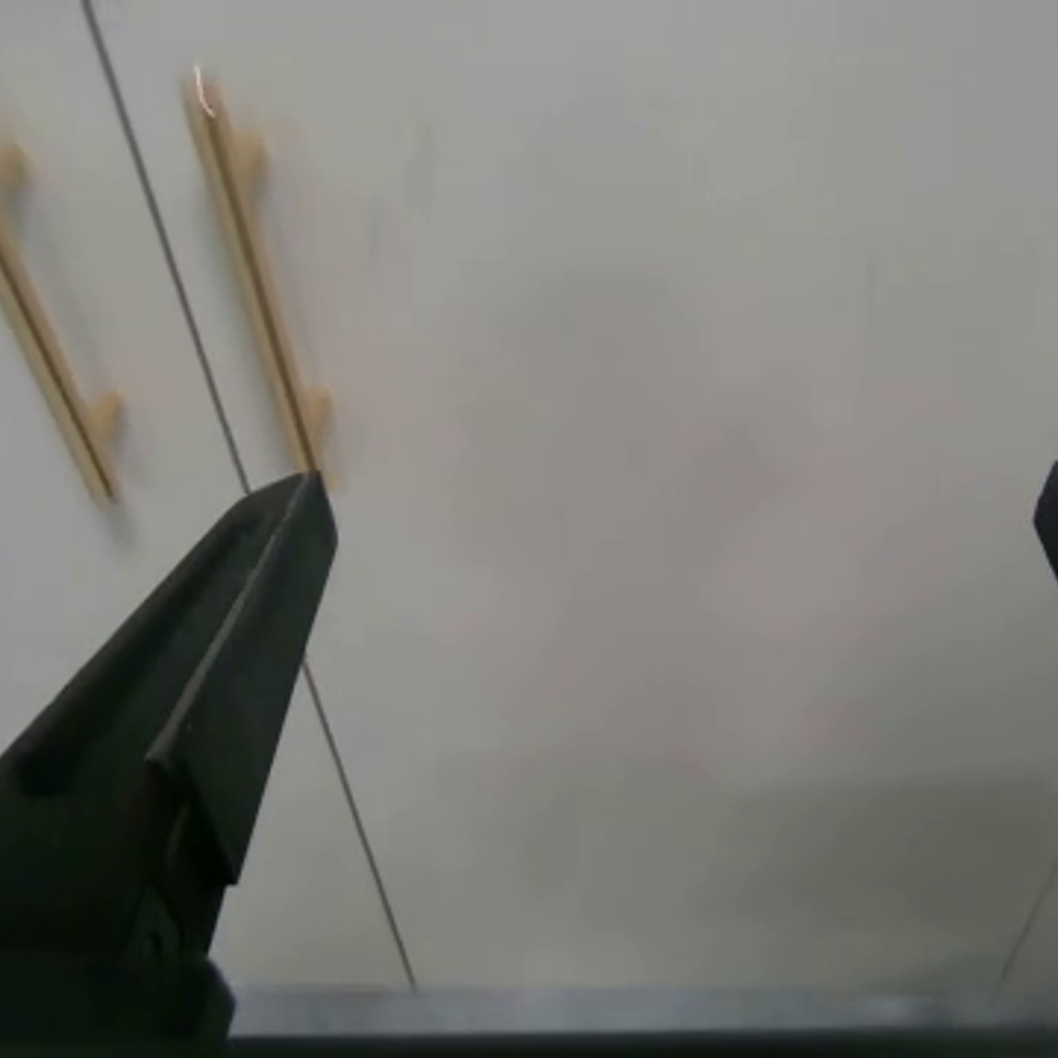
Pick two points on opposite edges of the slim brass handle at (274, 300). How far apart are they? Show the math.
Real span: about 12.3 cm
Edge pixels: (208, 77), (318, 449)
Apparent span = sqrt((318 - 208)^2 + (449 - 77)^2) = 388 px
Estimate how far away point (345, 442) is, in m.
0.345
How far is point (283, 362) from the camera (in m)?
0.318
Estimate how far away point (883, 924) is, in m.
0.600
